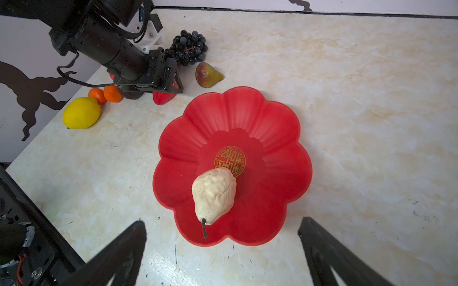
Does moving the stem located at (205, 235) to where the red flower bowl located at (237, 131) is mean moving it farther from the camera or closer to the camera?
farther
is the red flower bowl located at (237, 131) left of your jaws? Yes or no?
no
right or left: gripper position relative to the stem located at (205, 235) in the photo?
right
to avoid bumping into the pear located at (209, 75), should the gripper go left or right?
right
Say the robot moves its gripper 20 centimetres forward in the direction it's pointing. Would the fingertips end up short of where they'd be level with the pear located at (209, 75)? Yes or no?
yes
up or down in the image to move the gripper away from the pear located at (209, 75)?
down
